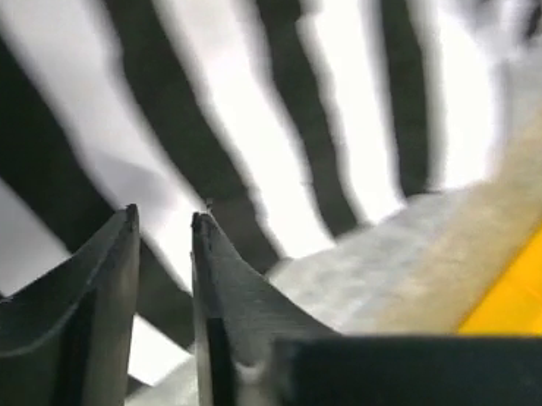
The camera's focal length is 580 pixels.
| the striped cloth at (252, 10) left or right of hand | Right |
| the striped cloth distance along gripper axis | 54mm |
